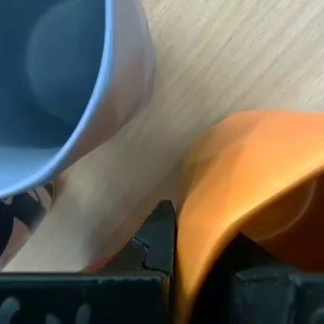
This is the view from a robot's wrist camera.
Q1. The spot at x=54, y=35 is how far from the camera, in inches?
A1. about 5.7 in

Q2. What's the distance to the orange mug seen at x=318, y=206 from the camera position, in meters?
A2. about 0.142 m

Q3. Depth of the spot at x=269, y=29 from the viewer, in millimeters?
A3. about 141 mm

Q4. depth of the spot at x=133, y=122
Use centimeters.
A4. about 15.9 cm

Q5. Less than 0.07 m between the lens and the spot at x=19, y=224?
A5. no

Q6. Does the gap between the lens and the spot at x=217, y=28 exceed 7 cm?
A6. yes

